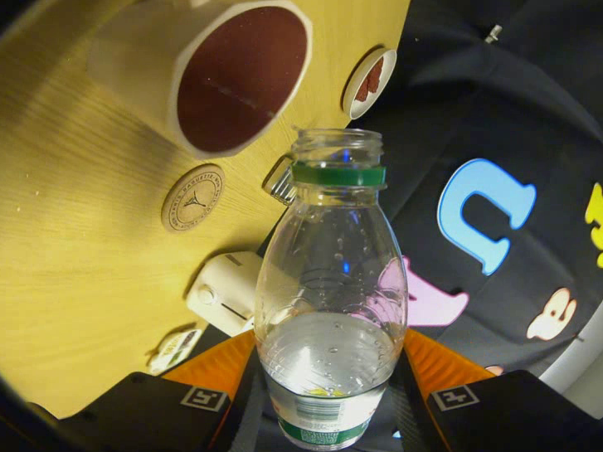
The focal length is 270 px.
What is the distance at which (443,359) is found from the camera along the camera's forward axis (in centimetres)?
9.1

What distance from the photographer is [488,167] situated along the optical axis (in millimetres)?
645

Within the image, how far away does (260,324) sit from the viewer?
0.333ft

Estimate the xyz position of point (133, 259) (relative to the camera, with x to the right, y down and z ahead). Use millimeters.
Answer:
(-176, 41, 244)

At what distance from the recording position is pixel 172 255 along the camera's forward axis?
312 mm

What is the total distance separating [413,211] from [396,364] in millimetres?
642

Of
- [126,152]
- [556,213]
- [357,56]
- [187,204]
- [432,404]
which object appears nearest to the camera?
[432,404]

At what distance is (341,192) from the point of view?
0.088 meters

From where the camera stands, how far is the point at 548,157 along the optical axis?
60.5 cm

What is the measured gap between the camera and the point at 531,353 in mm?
609

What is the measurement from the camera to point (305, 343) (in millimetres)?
91

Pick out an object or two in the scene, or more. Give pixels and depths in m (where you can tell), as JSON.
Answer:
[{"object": "single bottle", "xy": [331, 295], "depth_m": 0.089}, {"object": "wooden table", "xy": [42, 237]}]

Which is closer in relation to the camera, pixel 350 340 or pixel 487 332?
pixel 350 340

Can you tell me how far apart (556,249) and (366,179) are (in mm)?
974

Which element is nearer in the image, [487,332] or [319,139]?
[319,139]

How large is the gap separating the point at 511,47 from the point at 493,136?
0.416m

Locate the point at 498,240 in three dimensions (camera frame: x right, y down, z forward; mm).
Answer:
(563, 57, 638)

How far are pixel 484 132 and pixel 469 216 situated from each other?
1.032 feet
